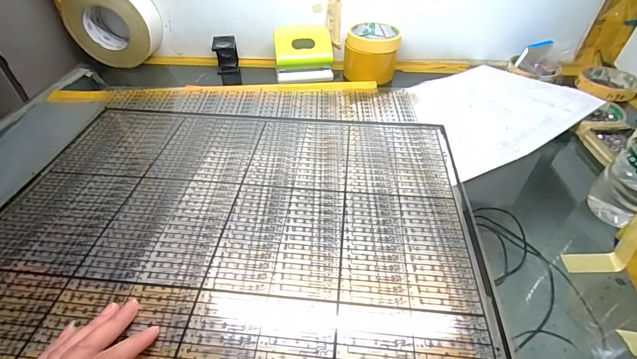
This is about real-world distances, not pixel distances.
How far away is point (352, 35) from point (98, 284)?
506mm

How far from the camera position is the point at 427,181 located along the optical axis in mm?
406

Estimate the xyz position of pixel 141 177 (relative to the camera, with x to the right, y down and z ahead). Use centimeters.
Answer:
(-21.6, -0.2, 41.4)

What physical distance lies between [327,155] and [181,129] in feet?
0.72

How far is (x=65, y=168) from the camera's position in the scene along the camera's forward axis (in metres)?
0.43

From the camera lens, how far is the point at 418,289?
0.30 metres

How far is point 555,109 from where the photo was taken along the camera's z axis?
1.640 feet

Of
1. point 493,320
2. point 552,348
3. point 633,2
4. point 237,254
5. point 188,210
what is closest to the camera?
point 493,320

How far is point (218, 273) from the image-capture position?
313 mm

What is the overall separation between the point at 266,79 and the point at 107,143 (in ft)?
1.10

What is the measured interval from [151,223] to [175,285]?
8.6 centimetres

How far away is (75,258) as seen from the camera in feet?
1.07

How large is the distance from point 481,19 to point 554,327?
50.9 cm

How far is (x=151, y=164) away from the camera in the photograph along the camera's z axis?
43.5 centimetres

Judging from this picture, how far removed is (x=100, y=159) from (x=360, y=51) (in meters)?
0.42

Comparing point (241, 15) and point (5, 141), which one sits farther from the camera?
point (241, 15)

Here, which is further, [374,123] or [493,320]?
[374,123]

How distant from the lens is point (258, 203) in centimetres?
37.9

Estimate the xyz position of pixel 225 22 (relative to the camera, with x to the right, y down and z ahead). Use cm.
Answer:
(-17.4, -29.2, 63.2)

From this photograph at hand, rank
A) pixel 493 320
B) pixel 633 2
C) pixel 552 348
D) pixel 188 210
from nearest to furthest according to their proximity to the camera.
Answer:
pixel 493 320, pixel 188 210, pixel 552 348, pixel 633 2

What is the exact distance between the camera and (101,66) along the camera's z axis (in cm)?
66.9

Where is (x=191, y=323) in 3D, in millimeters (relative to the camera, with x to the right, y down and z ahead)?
(-105, 119, 280)

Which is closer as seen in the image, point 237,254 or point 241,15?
point 237,254
